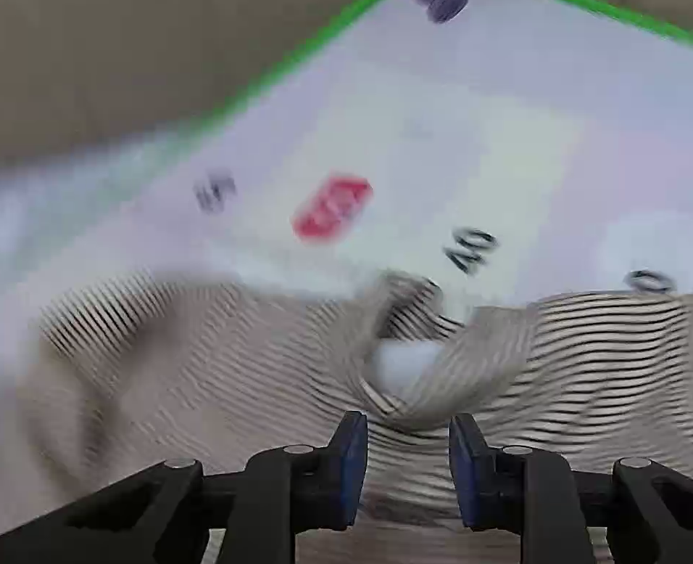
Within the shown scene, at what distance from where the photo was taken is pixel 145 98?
509 millimetres

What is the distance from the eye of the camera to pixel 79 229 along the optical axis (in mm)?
409

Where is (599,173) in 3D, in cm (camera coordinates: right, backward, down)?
(15.4, -30.2, -6.9)

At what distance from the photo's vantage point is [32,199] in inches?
20.16

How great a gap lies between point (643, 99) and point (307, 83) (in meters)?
0.254

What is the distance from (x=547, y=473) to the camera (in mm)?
84

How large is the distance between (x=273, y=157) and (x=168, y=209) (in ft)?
0.287

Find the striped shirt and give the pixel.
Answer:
(581, 358)

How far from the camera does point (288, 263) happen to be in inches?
12.64

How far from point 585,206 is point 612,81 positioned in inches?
4.86

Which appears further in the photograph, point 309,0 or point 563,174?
point 309,0

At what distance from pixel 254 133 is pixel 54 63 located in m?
0.293

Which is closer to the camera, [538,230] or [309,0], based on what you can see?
[538,230]

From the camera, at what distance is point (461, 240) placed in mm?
297

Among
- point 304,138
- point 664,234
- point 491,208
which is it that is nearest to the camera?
point 664,234

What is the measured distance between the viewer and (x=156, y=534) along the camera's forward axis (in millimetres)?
66

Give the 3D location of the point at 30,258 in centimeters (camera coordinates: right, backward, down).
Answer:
(-27.2, -40.6, -2.2)

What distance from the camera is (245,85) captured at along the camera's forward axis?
18.84 inches
